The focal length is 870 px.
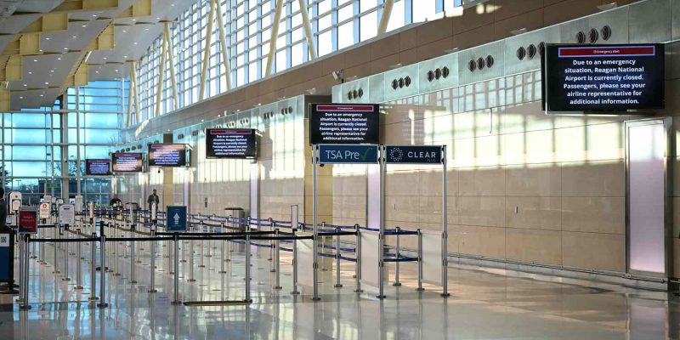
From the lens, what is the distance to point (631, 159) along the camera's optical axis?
15.1 m

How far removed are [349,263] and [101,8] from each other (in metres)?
15.0

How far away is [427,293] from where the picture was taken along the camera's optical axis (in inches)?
565

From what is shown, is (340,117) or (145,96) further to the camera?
(145,96)

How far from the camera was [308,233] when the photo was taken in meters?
28.1

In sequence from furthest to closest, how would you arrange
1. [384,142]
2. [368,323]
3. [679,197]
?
[384,142]
[679,197]
[368,323]

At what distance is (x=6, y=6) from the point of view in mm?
21422

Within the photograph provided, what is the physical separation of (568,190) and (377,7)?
43.8 ft

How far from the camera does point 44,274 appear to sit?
18.4m

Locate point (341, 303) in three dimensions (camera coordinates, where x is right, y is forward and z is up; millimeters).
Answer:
(19, 13078, -1990)

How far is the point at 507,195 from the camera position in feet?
61.3

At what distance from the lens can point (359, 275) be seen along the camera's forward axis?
14766 mm

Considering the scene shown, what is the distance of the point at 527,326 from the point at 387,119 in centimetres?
1443

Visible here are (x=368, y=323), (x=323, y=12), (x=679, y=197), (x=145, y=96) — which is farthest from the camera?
(x=145, y=96)

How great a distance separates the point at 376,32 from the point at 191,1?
25.1 metres

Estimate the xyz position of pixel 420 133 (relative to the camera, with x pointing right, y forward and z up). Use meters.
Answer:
(2.10, 22.88, 0.97)

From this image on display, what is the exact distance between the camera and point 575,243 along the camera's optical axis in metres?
16.4

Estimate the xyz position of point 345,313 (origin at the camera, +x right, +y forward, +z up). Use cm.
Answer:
(8, 1191, -195)

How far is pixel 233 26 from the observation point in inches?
1795

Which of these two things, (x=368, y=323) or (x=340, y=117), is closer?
(x=368, y=323)

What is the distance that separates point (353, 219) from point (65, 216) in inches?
407

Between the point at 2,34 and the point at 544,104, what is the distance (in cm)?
2045

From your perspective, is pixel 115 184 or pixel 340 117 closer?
pixel 340 117
